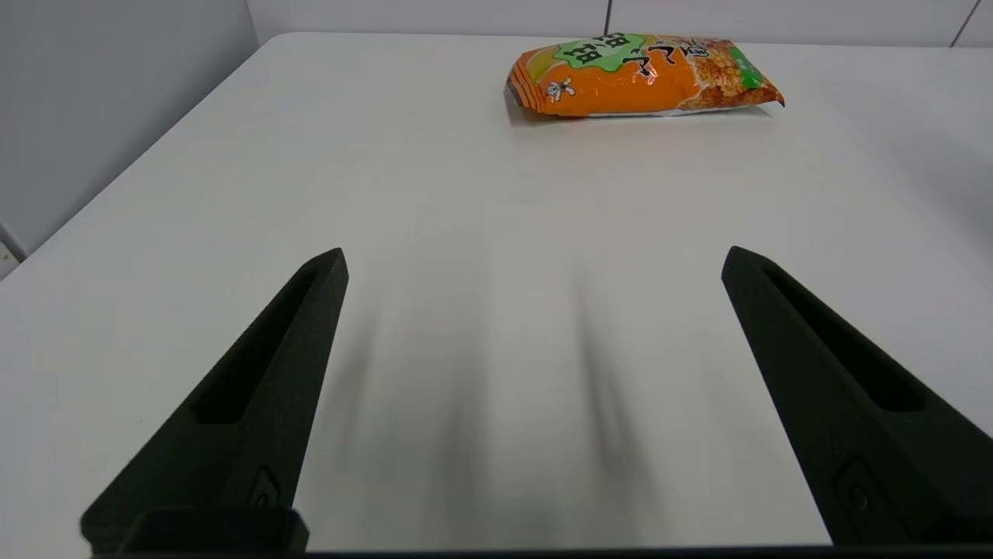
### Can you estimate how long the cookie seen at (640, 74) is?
20.7 cm, roughly.

